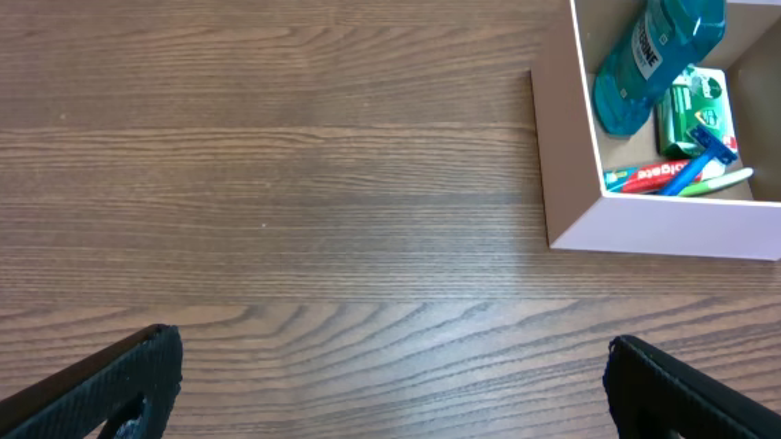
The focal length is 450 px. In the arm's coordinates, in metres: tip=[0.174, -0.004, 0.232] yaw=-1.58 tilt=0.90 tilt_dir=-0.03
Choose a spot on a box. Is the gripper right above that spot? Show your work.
Box: pixel (761, 220)
Going straight down, the gripper lands at: (380, 388)
Error right in the image: about 0.242 m
Error up in the image: about 0.098 m
Image right, in the arm's axes = (cos(yaw), sin(yaw)) = (cos(-1.58), sin(-1.58)) = (-0.009, -1.000)
Image up, in the arm's axes = (-sin(yaw), cos(yaw)) = (1.000, -0.009)
Move = error right * image right + error up * image up = 0.242 * (-0.009, -1.000) + 0.098 * (1.000, -0.009) = (0.096, -0.243) m
Target = tip + move = (0.174, -0.004) + (0.096, -0.243) = (0.270, -0.247) m
Length of the move = sqrt(0.096^2 + (-0.243)^2) = 0.261 m
Lined up (within 0.02 m)? 0.261 >= 0.02, so no
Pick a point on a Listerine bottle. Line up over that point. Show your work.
Listerine bottle: pixel (674, 33)
Going straight down, the gripper lands at: (380, 388)
Error right in the image: about 0.197 m
Error up in the image: about 0.221 m
Image right, in the arm's axes = (cos(yaw), sin(yaw)) = (cos(-1.58), sin(-1.58)) = (-0.009, -1.000)
Image up, in the arm's axes = (-sin(yaw), cos(yaw)) = (1.000, -0.009)
Move = error right * image right + error up * image up = 0.197 * (-0.009, -1.000) + 0.221 * (1.000, -0.009) = (0.219, -0.199) m
Target = tip + move = (0.174, -0.004) + (0.219, -0.199) = (0.393, -0.203) m
Length of the move = sqrt(0.219^2 + (-0.199)^2) = 0.296 m
Lined up before moving (within 0.02 m)? 0.296 >= 0.02, so no
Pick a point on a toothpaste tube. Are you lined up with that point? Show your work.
Toothpaste tube: pixel (634, 179)
Going straight down, the gripper lands at: (380, 388)
Error right in the image: about 0.208 m
Error up in the image: about 0.160 m
Image right, in the arm's axes = (cos(yaw), sin(yaw)) = (cos(-1.58), sin(-1.58)) = (-0.009, -1.000)
Image up, in the arm's axes = (-sin(yaw), cos(yaw)) = (1.000, -0.009)
Move = error right * image right + error up * image up = 0.208 * (-0.009, -1.000) + 0.160 * (1.000, -0.009) = (0.158, -0.209) m
Target = tip + move = (0.174, -0.004) + (0.158, -0.209) = (0.332, -0.213) m
Length of the move = sqrt(0.158^2 + (-0.209)^2) = 0.262 m
Lined up (within 0.02 m)? 0.262 >= 0.02, so no
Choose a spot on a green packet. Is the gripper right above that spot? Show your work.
Green packet: pixel (693, 104)
Going straight down, the gripper lands at: (380, 388)
Error right in the image: about 0.269 m
Error up in the image: about 0.227 m
Image right, in the arm's axes = (cos(yaw), sin(yaw)) = (cos(-1.58), sin(-1.58)) = (-0.009, -1.000)
Image up, in the arm's axes = (-sin(yaw), cos(yaw)) = (1.000, -0.009)
Move = error right * image right + error up * image up = 0.269 * (-0.009, -1.000) + 0.227 * (1.000, -0.009) = (0.225, -0.271) m
Target = tip + move = (0.174, -0.004) + (0.225, -0.271) = (0.399, -0.275) m
Length of the move = sqrt(0.225^2 + (-0.271)^2) = 0.352 m
Lined up (within 0.02 m)? 0.352 >= 0.02, so no
